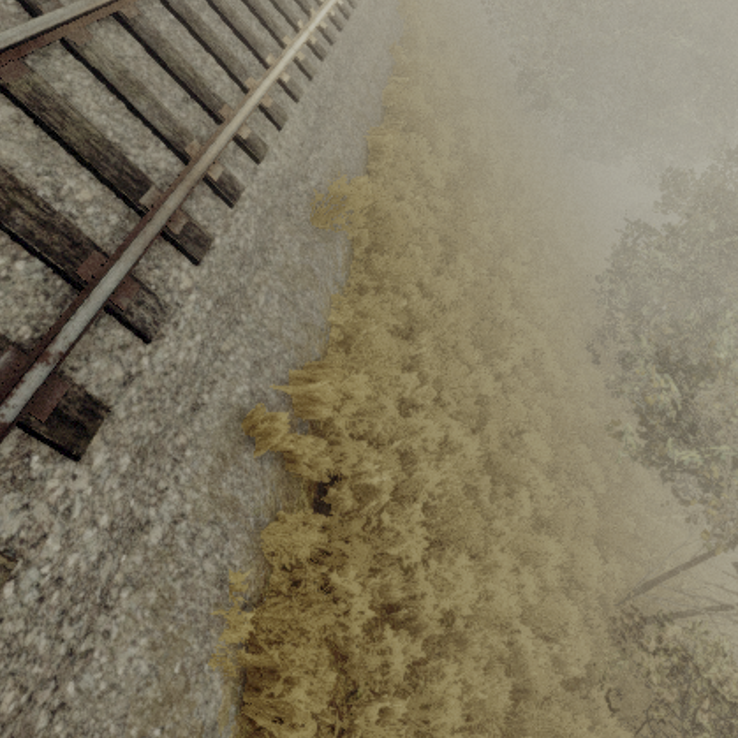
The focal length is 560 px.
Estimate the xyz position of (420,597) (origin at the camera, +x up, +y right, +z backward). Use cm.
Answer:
(-221, 48, -576)

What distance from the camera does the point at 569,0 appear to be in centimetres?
2167

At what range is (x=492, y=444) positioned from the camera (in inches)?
324

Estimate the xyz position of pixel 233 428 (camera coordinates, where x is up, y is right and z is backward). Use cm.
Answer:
(-45, -107, -439)

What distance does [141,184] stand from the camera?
435 cm

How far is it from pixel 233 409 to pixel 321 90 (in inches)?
237

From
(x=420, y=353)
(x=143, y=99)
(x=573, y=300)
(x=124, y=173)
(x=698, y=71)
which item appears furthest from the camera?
(x=698, y=71)

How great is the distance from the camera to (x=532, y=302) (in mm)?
12775

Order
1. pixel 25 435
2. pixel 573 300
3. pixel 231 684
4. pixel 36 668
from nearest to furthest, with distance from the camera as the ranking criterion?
pixel 36 668, pixel 25 435, pixel 231 684, pixel 573 300

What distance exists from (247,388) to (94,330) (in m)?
1.42

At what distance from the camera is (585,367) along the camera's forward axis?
49.1 ft

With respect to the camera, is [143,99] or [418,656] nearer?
[143,99]

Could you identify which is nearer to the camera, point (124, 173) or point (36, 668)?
point (36, 668)

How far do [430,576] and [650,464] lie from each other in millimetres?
7035

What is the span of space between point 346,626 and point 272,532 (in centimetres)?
130

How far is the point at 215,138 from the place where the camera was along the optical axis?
5.39 m

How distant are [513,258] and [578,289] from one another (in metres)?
5.16

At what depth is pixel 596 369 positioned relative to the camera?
16259 mm

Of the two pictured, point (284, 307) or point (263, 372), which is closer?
point (263, 372)

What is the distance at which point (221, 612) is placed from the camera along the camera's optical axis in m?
3.55

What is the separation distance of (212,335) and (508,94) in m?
26.6

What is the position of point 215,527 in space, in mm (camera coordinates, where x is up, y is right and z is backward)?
(-1069, -1063, -3909)

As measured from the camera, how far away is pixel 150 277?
4.12 m
